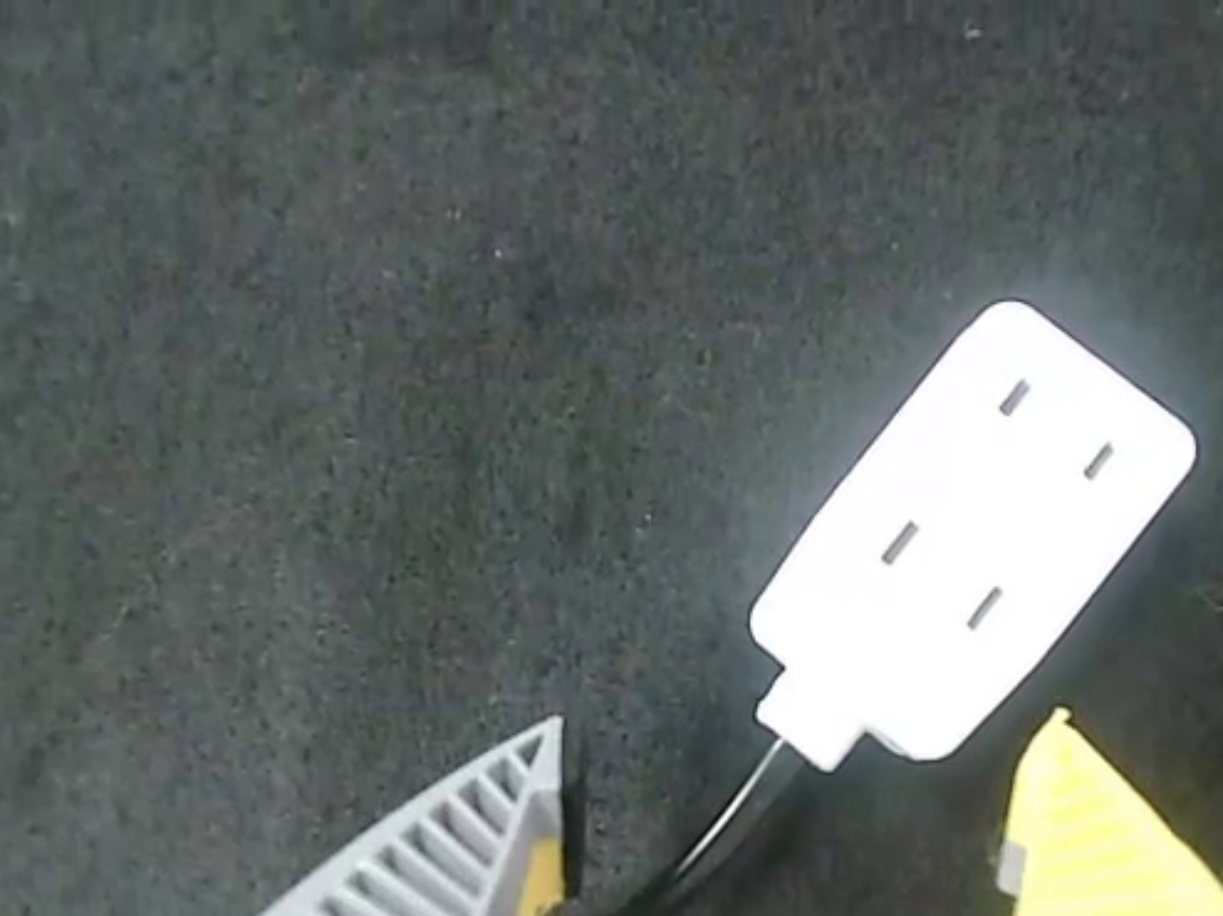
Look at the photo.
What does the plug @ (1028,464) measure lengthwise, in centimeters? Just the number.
5.6
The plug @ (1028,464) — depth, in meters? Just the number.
0.128
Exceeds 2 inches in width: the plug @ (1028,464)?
Nope
